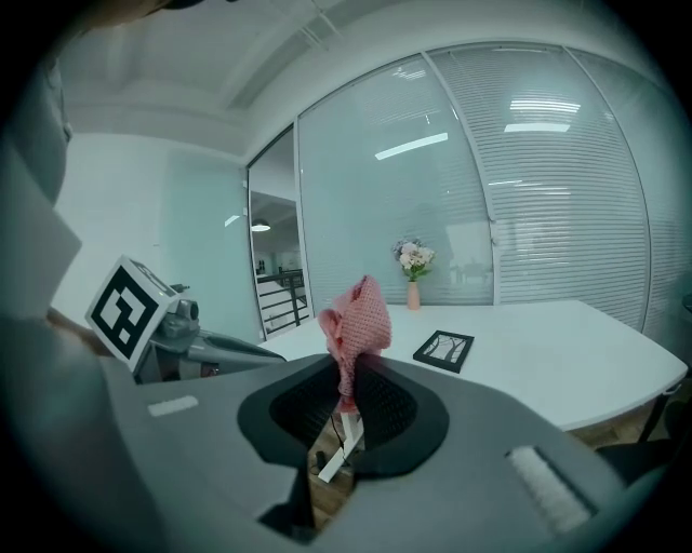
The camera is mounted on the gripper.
Tell me how far into the scene the spot at pixel (x=372, y=162) sits, measured from the camera.
From where the picture was taken, the spot at pixel (x=372, y=162) is about 0.782m away.

How far is the spot at pixel (x=255, y=210) from me, looking through this camera?
The camera's distance to the spot at pixel (x=255, y=210) comes out to 1.894m.

In this picture, how far from the camera is the spot at pixel (x=266, y=186)?
The distance between the lens and the spot at pixel (x=266, y=186) is 1.637m.

Which is further off, the spot at pixel (x=248, y=326) or the spot at pixel (x=406, y=295)?
Between the spot at pixel (x=248, y=326) and the spot at pixel (x=406, y=295), the object deeper in the scene is the spot at pixel (x=248, y=326).

I'm wondering how far the spot at pixel (x=385, y=325) is from the spot at pixel (x=248, y=326).
As the crow flies, the spot at pixel (x=248, y=326) to the spot at pixel (x=385, y=325) is 1.900m.

please estimate depth for the spot at pixel (x=350, y=374)
The spot at pixel (x=350, y=374) lies at roughly 0.097m from the camera.

